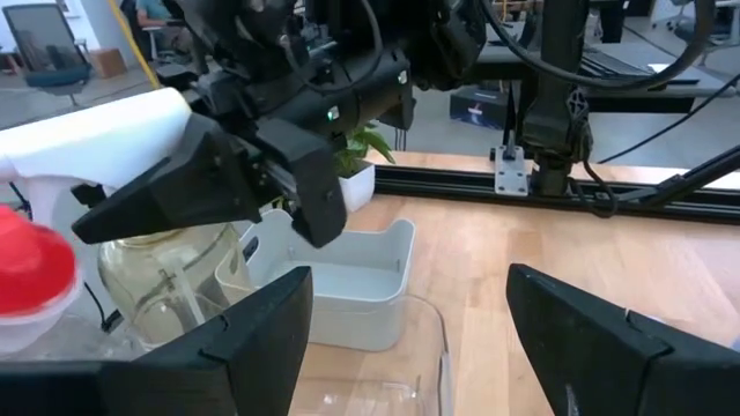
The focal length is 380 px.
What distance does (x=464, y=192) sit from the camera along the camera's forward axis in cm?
61.5

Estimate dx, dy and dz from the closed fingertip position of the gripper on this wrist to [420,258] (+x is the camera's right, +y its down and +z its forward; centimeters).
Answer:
(5.3, 4.3, 39.6)

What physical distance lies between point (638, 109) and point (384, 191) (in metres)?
0.690

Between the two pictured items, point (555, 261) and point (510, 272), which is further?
point (555, 261)

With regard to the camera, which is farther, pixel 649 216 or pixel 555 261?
pixel 649 216

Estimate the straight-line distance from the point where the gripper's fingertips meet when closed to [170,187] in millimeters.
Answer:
123

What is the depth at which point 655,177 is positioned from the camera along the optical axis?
2.091 ft

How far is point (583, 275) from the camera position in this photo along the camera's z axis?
458mm

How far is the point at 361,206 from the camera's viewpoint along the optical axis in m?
0.621

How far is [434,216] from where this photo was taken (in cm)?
58.6

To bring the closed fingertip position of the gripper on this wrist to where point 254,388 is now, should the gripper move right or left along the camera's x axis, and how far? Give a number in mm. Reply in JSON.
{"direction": "left", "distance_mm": 32}

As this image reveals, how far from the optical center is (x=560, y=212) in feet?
1.892

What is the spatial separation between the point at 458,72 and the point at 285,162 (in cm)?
17.1

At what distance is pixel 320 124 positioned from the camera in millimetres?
218

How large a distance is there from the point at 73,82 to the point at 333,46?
14.763 feet

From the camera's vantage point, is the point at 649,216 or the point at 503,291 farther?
the point at 649,216

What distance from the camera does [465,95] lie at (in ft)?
10.832

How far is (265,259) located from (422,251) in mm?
209

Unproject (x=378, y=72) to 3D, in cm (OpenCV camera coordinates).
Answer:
(0.3, -8.7, 23.4)

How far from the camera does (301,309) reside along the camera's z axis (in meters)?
0.093

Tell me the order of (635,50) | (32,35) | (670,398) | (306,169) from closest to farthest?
(670,398) → (306,169) → (635,50) → (32,35)

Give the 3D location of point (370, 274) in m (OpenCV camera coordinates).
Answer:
(-0.003, 0.080, 0.481)

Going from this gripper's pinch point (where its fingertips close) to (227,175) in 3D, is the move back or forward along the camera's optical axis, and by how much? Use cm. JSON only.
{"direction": "forward", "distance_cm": 6.4}

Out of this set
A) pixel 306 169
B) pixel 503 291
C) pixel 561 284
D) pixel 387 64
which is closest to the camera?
pixel 561 284

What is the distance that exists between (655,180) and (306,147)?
0.695m

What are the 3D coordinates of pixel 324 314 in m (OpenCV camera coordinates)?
(-0.047, 0.099, 0.363)

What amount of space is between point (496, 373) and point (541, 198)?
32.3 centimetres
